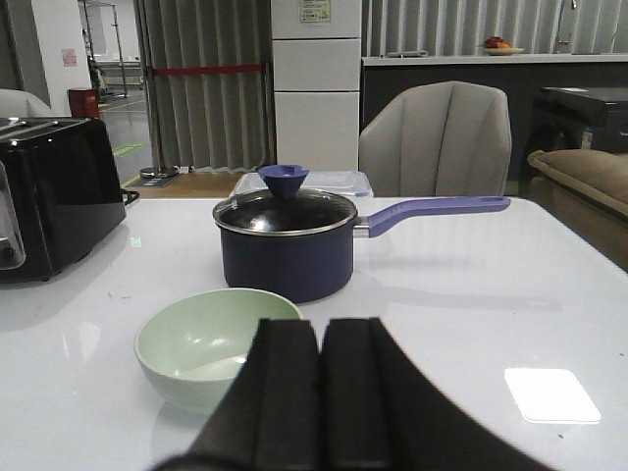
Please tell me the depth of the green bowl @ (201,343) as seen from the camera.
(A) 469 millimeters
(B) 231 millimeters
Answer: A
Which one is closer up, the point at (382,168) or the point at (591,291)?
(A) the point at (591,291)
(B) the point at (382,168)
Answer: A
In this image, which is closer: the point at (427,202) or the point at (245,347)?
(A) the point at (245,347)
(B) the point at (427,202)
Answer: A
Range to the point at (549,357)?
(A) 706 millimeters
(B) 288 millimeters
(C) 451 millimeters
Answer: C
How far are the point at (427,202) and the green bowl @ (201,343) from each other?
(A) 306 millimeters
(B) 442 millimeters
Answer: A
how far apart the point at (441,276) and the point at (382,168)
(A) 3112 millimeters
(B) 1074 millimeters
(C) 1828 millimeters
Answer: B
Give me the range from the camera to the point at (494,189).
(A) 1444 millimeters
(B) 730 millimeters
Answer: A
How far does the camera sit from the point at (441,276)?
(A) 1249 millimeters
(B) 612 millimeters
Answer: B
